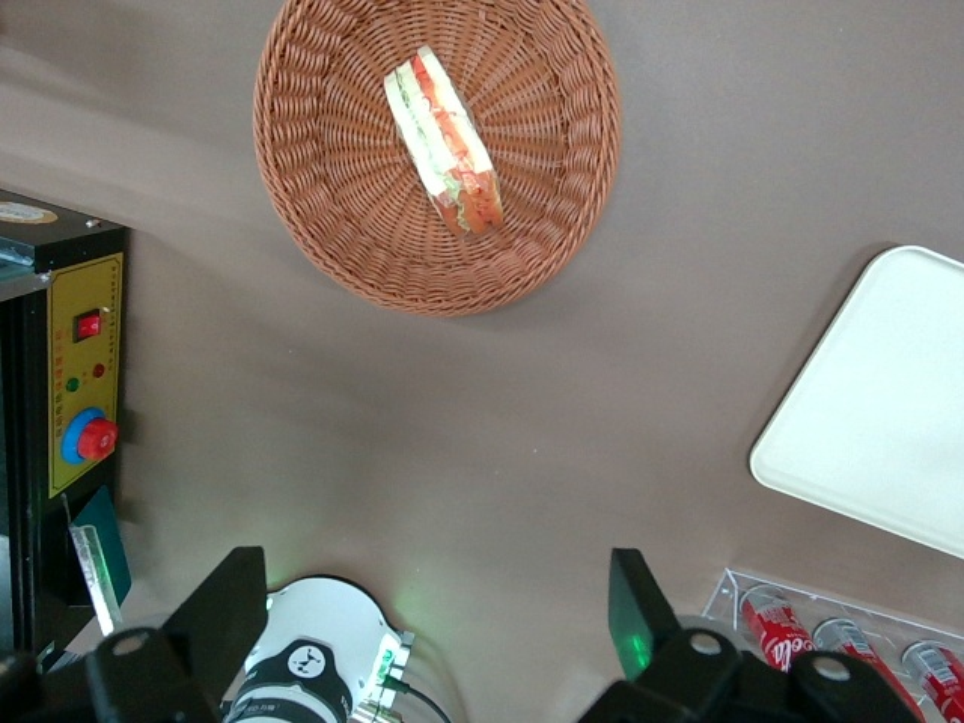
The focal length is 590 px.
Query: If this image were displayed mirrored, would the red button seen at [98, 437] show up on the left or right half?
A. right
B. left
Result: A
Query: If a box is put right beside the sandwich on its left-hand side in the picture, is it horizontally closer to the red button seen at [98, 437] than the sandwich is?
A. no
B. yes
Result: B
